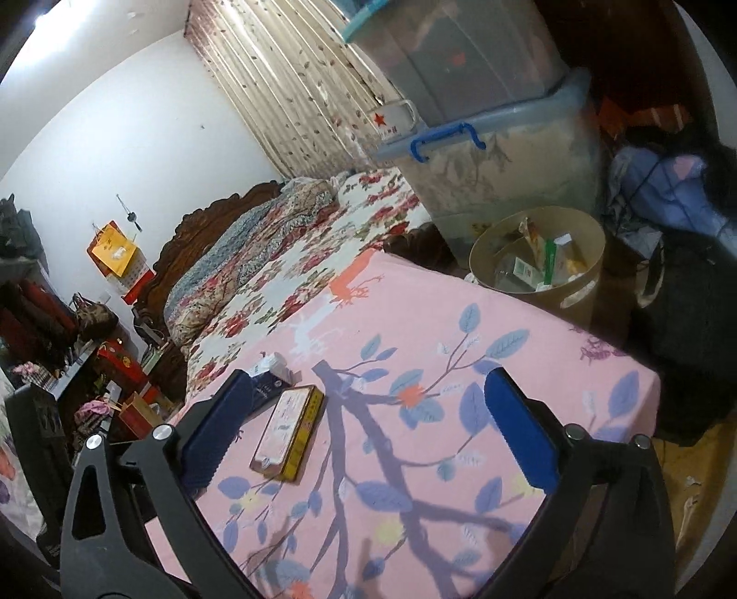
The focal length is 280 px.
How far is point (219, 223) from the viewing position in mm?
2139

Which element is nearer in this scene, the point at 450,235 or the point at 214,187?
the point at 450,235

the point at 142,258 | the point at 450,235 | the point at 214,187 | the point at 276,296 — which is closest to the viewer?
the point at 450,235

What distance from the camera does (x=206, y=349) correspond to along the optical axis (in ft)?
3.407

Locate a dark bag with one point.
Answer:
(677,295)

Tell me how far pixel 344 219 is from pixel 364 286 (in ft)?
2.886

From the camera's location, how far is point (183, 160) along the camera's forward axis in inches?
74.65

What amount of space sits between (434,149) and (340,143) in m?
1.363

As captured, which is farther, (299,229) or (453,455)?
(299,229)

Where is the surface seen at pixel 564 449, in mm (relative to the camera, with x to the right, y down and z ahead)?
(55, 43, 57)

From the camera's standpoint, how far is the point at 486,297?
12.39 inches

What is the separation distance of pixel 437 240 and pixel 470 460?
658mm

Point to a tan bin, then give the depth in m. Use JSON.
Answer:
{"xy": [544, 257], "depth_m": 0.399}

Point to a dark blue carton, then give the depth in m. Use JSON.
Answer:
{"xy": [270, 379], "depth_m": 0.380}

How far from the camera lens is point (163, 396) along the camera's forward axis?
1.665 metres

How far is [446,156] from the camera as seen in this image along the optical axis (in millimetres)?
489

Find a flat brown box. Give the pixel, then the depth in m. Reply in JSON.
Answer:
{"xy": [288, 425], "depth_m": 0.292}

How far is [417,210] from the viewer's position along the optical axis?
87.2 centimetres

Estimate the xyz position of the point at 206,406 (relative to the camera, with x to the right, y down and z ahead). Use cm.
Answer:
(-5.4, 3.7, 7.8)

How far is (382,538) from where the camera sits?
165mm

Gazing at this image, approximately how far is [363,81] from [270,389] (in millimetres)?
1412
